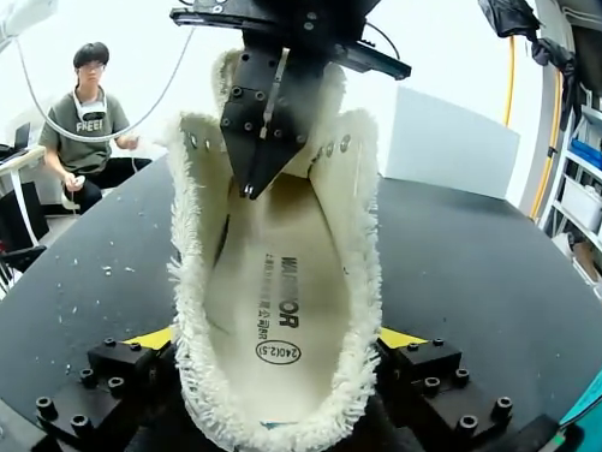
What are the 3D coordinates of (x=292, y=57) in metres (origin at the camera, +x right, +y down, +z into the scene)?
(-0.002, -0.092, 0.116)

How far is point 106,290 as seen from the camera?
12.6cm

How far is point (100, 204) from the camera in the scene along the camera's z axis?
229mm

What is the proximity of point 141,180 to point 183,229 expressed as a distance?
0.28 metres

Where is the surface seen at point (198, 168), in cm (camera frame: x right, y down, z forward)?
(-4.6, -2.7, 10.7)

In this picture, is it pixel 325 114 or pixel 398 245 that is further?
pixel 398 245

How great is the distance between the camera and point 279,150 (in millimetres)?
128

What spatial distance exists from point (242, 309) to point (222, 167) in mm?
78

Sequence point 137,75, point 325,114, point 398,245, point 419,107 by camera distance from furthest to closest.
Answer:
point 137,75 > point 419,107 > point 398,245 > point 325,114

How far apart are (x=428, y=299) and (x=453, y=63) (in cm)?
188.5

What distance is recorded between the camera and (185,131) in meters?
0.10

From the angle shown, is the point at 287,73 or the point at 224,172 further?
the point at 224,172

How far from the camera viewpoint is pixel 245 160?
127mm

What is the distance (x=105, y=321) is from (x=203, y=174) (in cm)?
10.3

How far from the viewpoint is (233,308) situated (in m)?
0.10

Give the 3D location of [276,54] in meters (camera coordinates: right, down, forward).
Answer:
(-0.011, -0.093, 0.114)

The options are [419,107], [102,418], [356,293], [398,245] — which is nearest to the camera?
[102,418]

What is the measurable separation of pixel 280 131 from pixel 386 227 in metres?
0.15

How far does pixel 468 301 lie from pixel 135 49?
1810 mm

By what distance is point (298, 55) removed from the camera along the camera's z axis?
0.381 ft

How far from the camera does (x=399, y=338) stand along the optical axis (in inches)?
3.47

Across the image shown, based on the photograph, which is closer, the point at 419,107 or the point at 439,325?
the point at 439,325

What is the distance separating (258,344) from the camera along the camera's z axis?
92 mm
